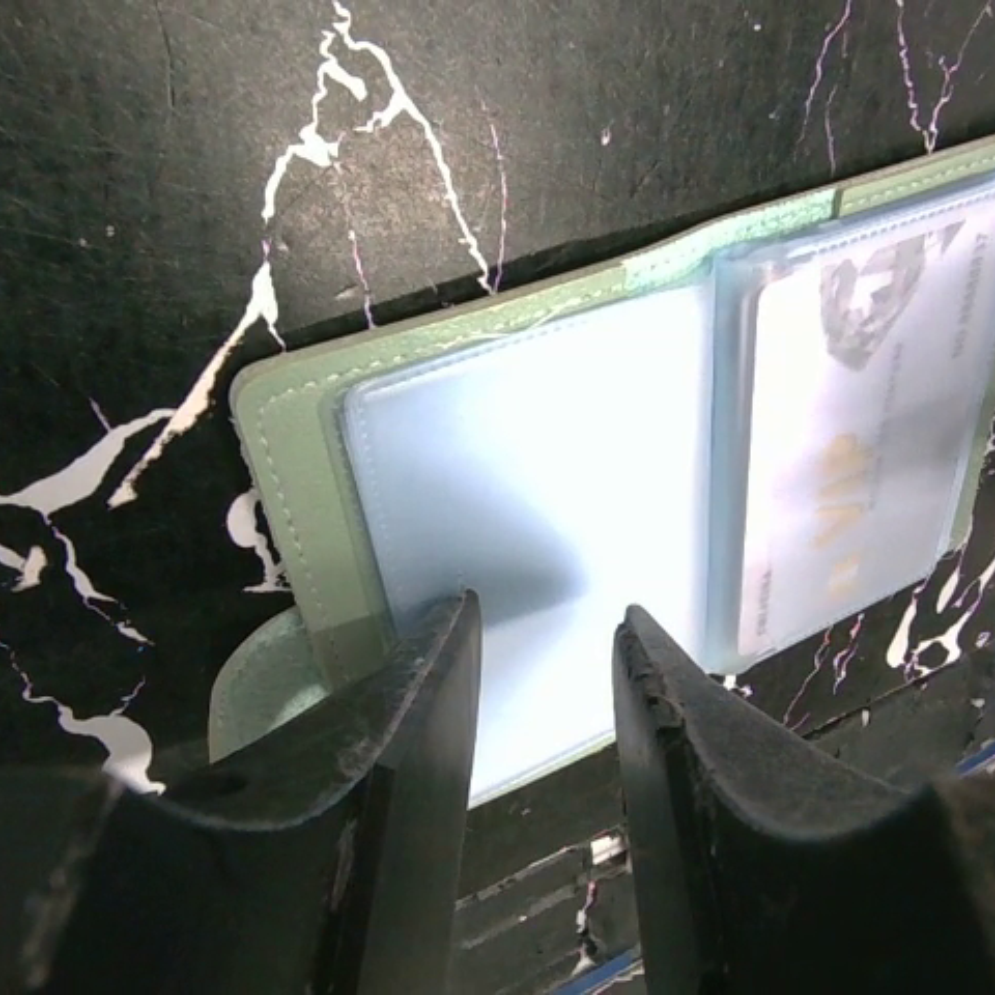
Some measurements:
Prompt: The silver VIP card @ <871, 301> within 10 centimetres of the fingers' ends?
Response: yes

Prompt: Determine the left-right offset of the green cover @ <287, 392> from the fingertips. Answer in cm.
Response: left 3.3

Prompt: What's the z-distance of the green cover @ <287, 392> from the camera (cm)?
Response: 11.7

